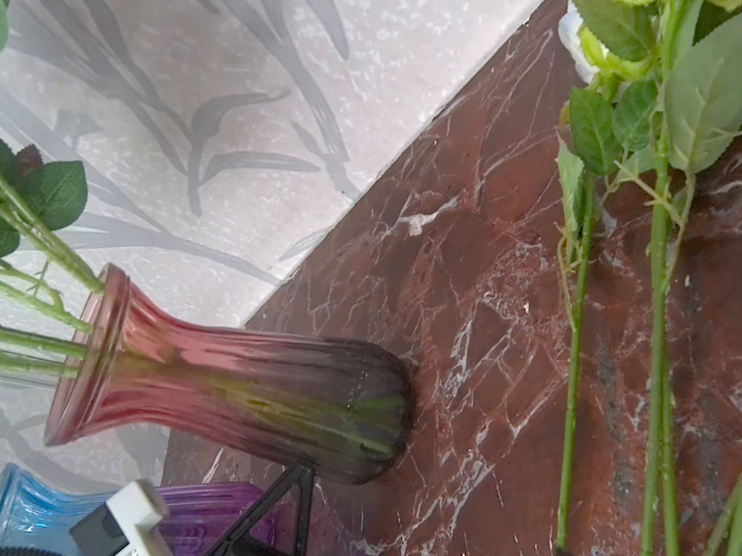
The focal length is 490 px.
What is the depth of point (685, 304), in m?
0.250
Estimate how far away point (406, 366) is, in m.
0.406
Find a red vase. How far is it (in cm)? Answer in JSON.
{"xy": [283, 397], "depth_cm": 33.9}
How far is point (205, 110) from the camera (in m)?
0.506
